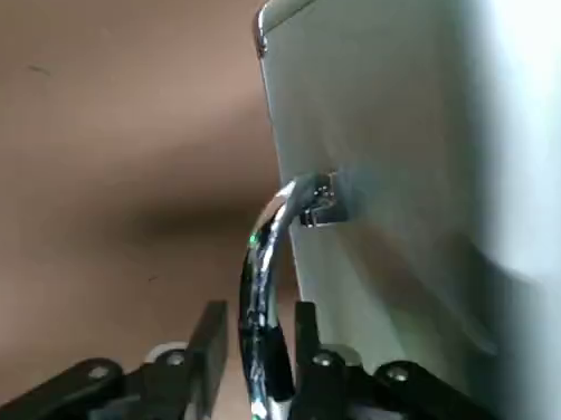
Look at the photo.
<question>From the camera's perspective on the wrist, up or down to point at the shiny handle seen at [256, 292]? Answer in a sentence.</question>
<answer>Move up in the image.</answer>
